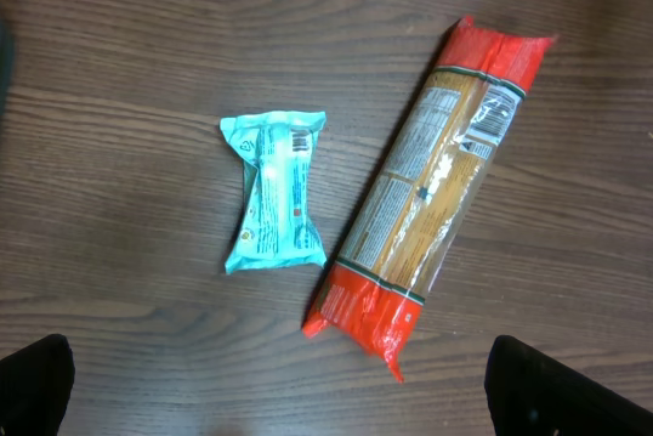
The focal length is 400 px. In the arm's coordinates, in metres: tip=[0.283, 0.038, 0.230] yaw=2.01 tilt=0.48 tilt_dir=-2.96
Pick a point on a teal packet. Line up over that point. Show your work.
Teal packet: pixel (270, 137)
Spot straight below the gripper: (236, 263)
Offset right in the picture ≈ 0.024 m
Offset up in the picture ≈ 0.097 m
Picture right, in the arm's axes = (cos(yaw), sin(yaw)) = (cos(2.01), sin(2.01)) = (-0.425, 0.905)
Picture up, in the arm's axes = (-sin(yaw), cos(yaw)) = (-0.905, -0.425)
Move = offset right · picture right + offset up · picture up = 0.024 · (-0.425, 0.905) + 0.097 · (-0.905, -0.425) = (-0.098, -0.020) m
Target = tip + move = (0.283, 0.038) + (-0.098, -0.020) = (0.185, 0.018) m
Distance to move = √((-0.098)² + (-0.020)²) = 0.100 m
Lined up already (within 0.02 m)? 0.100 ≥ 0.02, so no
